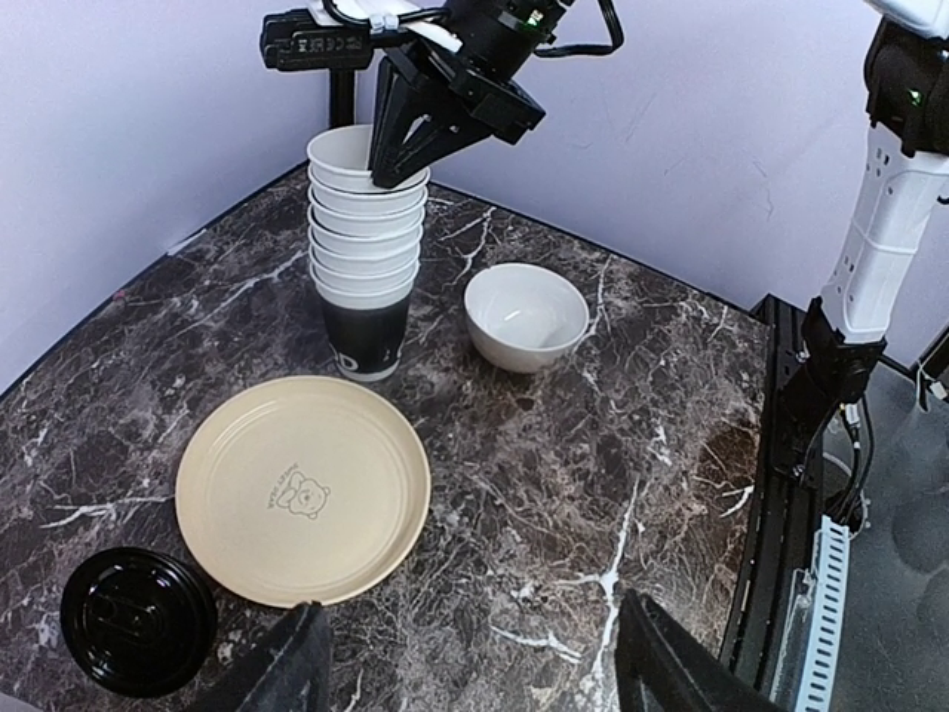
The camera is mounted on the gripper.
Shove the lid at x=137, y=614 away from the top cup at x=344, y=147: does it go left or right in this picture? -> left
To drag a selection box from the center of the top cup at x=344, y=147 to the center of the lid at x=137, y=614 in top-origin pixel coordinates, would the y displacement be negative or positive? -> positive
In a left-right flipped copy of this image, is the gripper to the left or right of the lid at x=137, y=614? -> left
Imagine wiping the image blank with a sideways stroke beginning at the right border. Does the plate at x=304, y=485 vanish ahead of the centre point? -> no
Where should a highlight box go to cover the plate at x=304, y=485, left or right? -> left
